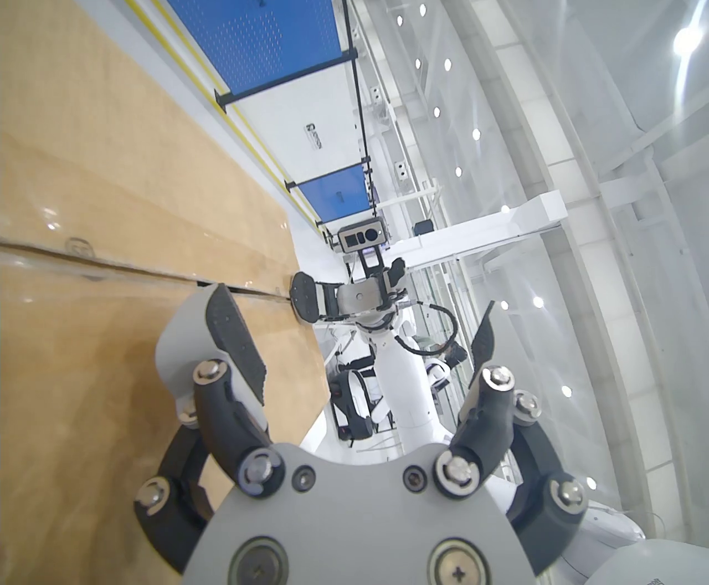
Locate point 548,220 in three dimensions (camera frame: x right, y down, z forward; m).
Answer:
(4.438, -1.721, 6.132)

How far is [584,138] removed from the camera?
5.743m

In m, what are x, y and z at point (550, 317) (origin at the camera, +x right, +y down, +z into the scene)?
(4.789, 0.624, 6.582)

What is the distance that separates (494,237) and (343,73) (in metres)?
5.613

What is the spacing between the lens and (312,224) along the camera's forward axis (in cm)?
456.8

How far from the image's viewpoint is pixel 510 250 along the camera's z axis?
763.9 cm

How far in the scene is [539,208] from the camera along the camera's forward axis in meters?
6.238

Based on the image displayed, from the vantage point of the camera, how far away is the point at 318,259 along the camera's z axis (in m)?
4.428

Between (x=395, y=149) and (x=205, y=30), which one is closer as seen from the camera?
(x=205, y=30)

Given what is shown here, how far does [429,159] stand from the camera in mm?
7836

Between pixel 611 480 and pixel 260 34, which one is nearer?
pixel 260 34

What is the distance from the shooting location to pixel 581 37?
14.944ft

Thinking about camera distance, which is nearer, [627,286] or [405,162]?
[627,286]

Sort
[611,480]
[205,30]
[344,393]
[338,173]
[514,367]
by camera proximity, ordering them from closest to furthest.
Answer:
[514,367] < [205,30] < [344,393] < [338,173] < [611,480]

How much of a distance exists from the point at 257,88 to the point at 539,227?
6.668m

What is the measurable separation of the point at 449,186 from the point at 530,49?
3.776 meters

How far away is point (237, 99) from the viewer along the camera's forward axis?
2.089 meters

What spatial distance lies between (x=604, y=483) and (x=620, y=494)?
38.2 cm

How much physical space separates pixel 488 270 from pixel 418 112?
5214 mm

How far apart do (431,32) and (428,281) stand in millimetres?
6867

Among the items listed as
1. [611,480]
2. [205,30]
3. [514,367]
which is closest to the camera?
[514,367]

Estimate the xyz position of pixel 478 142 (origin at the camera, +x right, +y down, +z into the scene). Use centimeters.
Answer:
(331.7, -424.9, 733.4)

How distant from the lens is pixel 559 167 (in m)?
6.160
